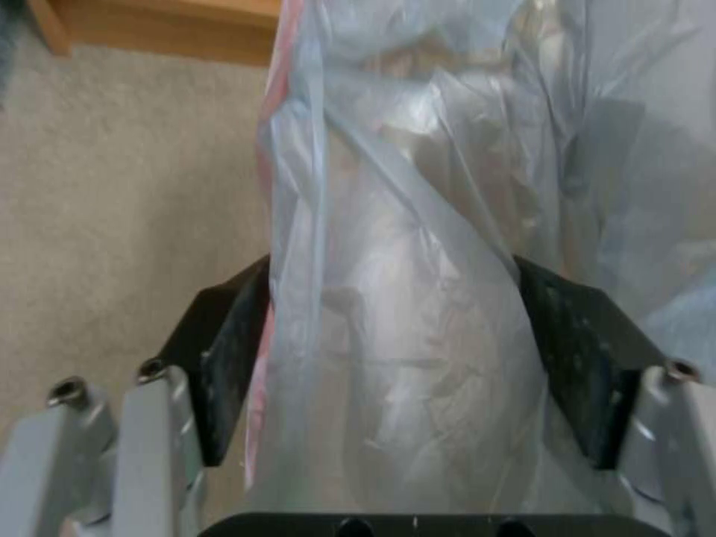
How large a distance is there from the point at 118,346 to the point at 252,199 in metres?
0.15

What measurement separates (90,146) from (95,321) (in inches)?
4.99

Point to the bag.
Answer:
[418,297]

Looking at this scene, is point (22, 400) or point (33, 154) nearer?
point (22, 400)

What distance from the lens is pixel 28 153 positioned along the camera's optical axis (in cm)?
32.0

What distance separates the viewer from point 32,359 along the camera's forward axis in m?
0.28

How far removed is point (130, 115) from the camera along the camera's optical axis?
0.35m

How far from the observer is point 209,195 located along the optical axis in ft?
1.18

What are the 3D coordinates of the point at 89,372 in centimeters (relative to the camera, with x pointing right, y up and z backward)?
(-21.8, -6.4, -29.2)

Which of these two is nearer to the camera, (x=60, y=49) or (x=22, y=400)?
(x=22, y=400)

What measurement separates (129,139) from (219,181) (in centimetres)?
8.7

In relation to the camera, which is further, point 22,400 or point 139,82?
point 139,82

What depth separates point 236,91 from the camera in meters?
0.40

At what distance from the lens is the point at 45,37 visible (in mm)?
342

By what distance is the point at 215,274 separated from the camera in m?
0.34

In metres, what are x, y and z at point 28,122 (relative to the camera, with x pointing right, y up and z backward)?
(-0.299, 0.098, -0.327)

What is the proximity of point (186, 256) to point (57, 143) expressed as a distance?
5.46 inches

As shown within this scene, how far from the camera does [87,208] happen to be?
32.3 centimetres
